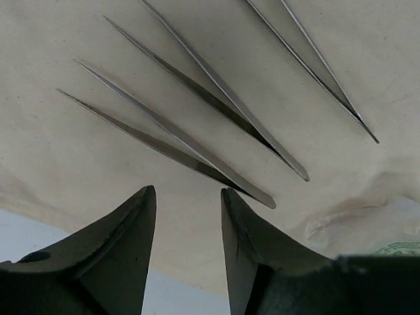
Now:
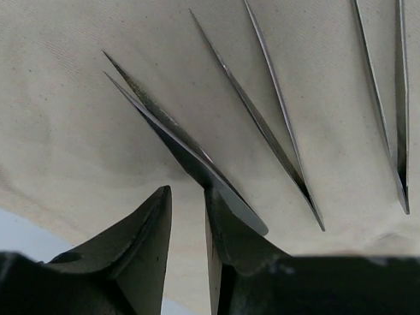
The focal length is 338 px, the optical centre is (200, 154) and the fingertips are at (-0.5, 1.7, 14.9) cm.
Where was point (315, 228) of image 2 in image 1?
[302, 183]
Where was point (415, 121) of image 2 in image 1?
[334, 51]
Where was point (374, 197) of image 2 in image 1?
[341, 135]
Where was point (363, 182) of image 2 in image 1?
[322, 123]
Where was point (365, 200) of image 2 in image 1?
[335, 141]
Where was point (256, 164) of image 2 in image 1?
[215, 129]
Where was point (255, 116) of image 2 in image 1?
[191, 87]
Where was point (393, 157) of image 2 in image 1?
[334, 91]
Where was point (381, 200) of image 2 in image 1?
[350, 137]
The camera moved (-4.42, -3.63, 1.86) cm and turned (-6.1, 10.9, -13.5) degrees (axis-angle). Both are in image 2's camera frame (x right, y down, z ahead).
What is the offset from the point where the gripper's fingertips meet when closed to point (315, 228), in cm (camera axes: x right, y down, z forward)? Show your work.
Match in image 1: (302, 183)
Lens distortion: small
Corrected for the turn = (302, 183) rotated by (6.1, -10.9, 13.5) degrees = (230, 161)
Disparity in x = 230 - 315 = -85 px
Pixels from centre = 230 - 200 = 30 px
Depth = (focal length * move right - pixels from centre * move ahead) / disparity = (338 * (-4.42) - 30 * 1.86) / (-85) = (-1493.96 - 55.8) / (-85) = -1549.76 / (-85) = 18.2 cm
Right of the camera = (x - centre x) * depth / focal length = (315 - 200) * 18.2 / 338 = 6.2 cm
Down from the camera = (y - centre y) * depth / focal length = (228 - 154) * 18.2 / 338 = 4.0 cm
Offset = (right, down, depth) - fingertips = (6.2, 4.0, 18.2) - (-0.5, 1.7, 14.9) = (6.7, 2.3, 3.3) cm
Between the fingers? no
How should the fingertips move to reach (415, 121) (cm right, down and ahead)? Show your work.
Match in image 1: (334, 51)
Lens distortion: small
Corrected for the turn = (334, 51) rotated by (6.1, -10.9, 13.5) degrees = (291, 45)
Disparity in x = 291 - 415 = -124 px
Pixels from centre = 291 - 200 = 91 px
Depth = (focal length * move right - pixels from centre * move ahead) / disparity = (338 * (-4.42) - 91 * 1.86) / (-124) = (-1493.96 - 169.26) / (-124) = -1663.22 / (-124) = 13.4 cm
Right of the camera ≈ 8.7 cm
Down from the camera ≈ -1.3 cm
Offset = (right, down, depth) - fingertips = (8.7, -1.3, 13.4) - (-0.5, 1.7, 14.9) = (9.2, -3.0, -1.5) cm
Between the fingers? no
